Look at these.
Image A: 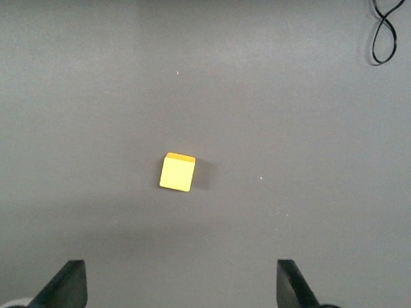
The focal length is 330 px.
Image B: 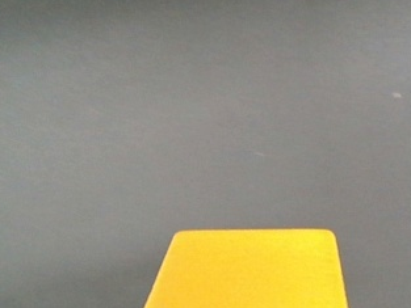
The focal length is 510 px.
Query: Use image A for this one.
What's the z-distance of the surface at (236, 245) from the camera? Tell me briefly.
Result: Close to 23.9 inches.
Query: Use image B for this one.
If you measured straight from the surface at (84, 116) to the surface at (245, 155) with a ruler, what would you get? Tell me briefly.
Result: About 5.9 inches, straight-line.
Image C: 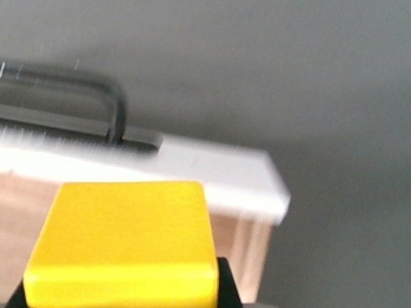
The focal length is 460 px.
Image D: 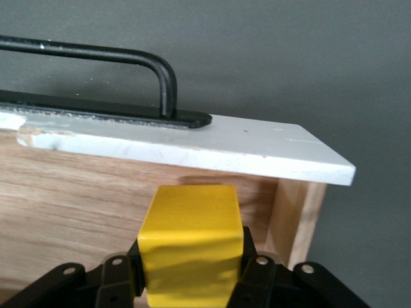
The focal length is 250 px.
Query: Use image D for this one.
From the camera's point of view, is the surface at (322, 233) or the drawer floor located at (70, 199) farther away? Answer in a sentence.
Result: The surface at (322, 233) is the farther one.
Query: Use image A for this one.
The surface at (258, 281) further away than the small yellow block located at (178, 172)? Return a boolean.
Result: True
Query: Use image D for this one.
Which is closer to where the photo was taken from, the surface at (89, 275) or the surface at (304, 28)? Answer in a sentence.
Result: That's the surface at (89, 275).
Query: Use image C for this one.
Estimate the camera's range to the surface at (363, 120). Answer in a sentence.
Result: Its depth is about 15.1 inches.
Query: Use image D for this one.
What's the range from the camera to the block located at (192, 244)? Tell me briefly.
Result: 4.4 inches, roughly.
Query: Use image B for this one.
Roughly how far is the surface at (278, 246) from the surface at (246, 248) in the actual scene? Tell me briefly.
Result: Around 0.4 inches, point to point.
